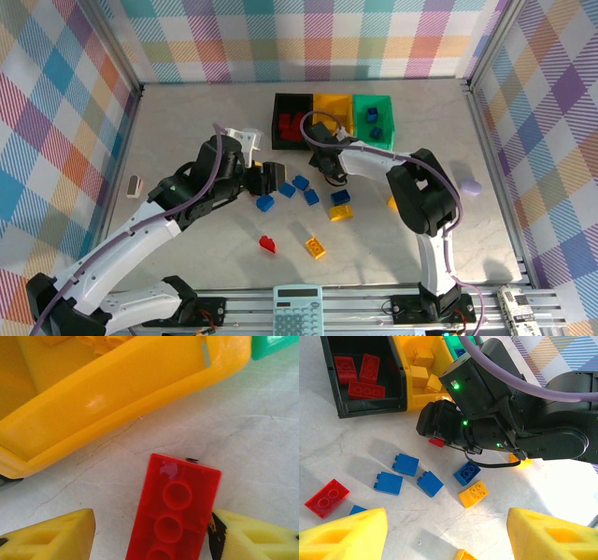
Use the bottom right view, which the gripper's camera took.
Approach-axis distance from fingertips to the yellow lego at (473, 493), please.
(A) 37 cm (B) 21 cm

(B) 21 cm

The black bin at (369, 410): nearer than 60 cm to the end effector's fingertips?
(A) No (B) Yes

(B) Yes

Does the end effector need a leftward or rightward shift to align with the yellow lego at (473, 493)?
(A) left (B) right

(B) right

